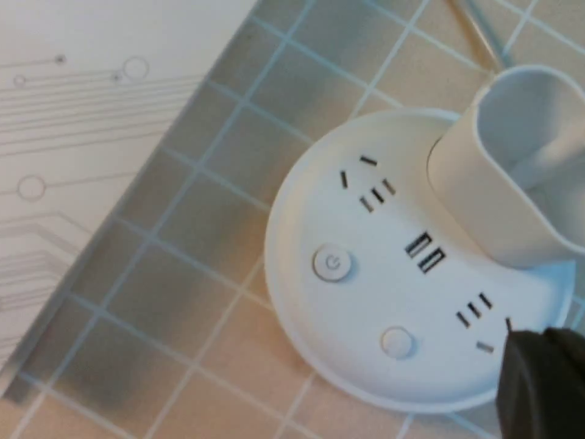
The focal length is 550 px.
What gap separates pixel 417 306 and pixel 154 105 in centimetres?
13.1

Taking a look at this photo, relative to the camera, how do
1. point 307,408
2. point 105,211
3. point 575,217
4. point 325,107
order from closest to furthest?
point 575,217, point 105,211, point 307,408, point 325,107

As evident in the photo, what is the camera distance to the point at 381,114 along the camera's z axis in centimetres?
23.6

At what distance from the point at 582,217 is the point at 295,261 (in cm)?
10.8

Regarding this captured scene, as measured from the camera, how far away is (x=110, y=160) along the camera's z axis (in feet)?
0.714

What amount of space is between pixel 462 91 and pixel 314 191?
0.326ft

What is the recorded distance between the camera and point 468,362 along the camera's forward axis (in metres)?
0.218

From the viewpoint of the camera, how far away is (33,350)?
0.795 feet

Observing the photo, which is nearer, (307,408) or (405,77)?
(307,408)

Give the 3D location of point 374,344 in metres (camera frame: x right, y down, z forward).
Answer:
(0.033, 0.050, 0.218)

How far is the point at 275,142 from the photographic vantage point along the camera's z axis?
0.260m

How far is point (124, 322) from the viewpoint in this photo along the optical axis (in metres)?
0.246

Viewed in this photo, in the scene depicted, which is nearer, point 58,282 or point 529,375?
point 529,375

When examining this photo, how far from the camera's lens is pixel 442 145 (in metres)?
0.210

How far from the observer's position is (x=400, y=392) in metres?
0.218

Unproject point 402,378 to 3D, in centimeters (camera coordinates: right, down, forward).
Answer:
(4.4, 6.3, 21.7)

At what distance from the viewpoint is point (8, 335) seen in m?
0.207

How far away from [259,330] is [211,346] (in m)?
0.022

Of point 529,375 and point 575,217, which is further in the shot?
point 575,217

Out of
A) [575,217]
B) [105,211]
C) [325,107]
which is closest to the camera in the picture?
[575,217]

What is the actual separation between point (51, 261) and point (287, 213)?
90 millimetres

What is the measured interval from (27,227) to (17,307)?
0.097 feet

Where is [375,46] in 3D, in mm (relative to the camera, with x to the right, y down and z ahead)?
(41, -85, 270)
